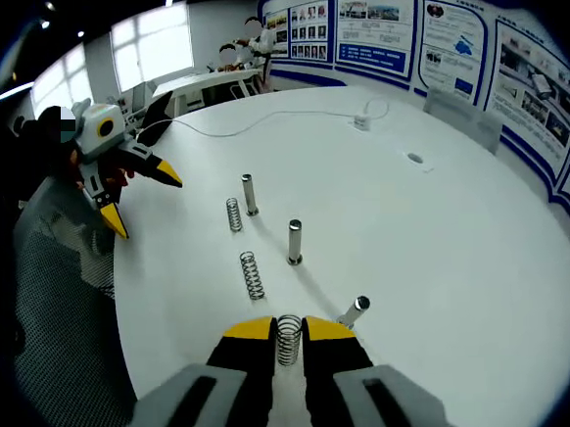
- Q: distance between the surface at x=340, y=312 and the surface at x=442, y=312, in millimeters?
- Approx. 125mm
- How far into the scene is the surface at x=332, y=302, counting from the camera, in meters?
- Approx. 0.189m
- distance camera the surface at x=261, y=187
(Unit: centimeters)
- Approx. 31.9cm
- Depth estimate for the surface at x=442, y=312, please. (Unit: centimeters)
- Approx. 16.2cm
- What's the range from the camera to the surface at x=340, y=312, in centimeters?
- Approx. 18.0cm
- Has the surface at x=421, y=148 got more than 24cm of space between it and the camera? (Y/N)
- Y
